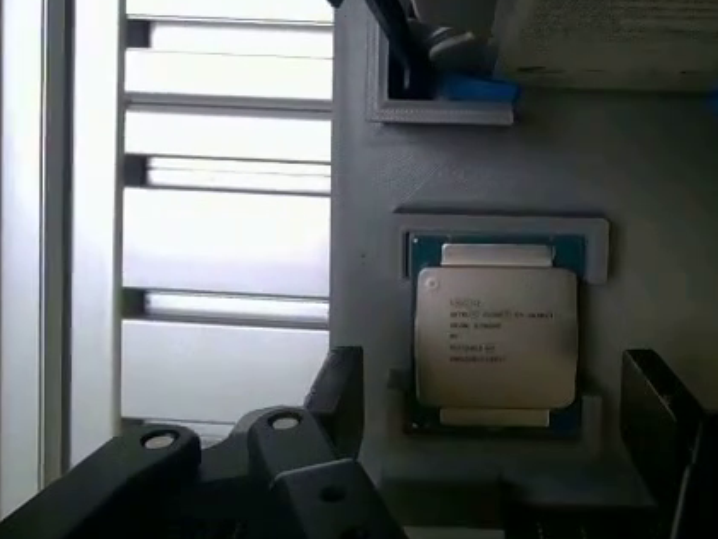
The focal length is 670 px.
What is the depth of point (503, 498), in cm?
18.3
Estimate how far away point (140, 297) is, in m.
0.197
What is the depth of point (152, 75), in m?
0.191
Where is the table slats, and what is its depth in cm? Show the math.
Pixel: (227, 266)
Edges: (125, 100), (330, 102)
Size in the image = sqrt((330 - 125)^2 + (102 - 100)^2) = 205 px
Physical size ≈ 6.0 cm
Distance = focal length * physical size / size in the image = 670 * 6.0 / 205 = 19.6 cm
